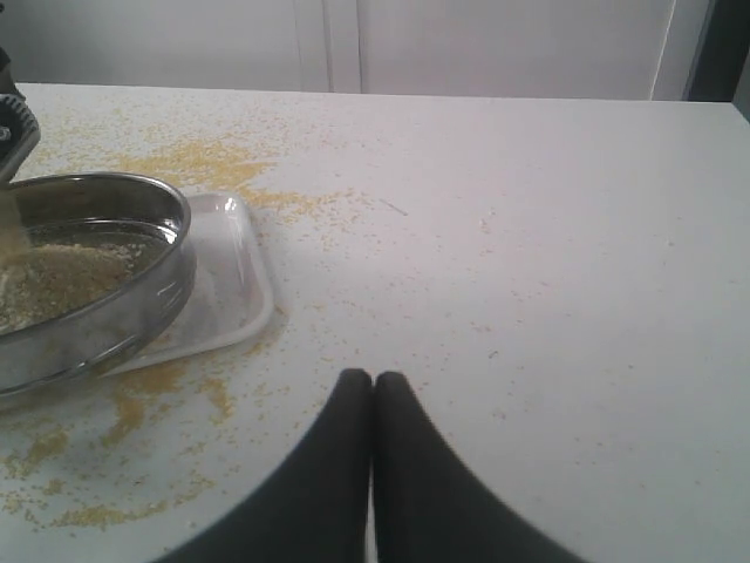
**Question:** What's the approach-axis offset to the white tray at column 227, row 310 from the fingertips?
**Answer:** 25.3cm.

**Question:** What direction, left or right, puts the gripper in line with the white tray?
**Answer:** Left.

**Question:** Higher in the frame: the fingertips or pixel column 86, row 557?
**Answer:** The fingertips.

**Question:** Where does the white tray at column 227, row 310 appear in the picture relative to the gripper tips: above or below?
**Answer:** Above.

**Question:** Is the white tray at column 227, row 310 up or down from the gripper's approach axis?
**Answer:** Down.

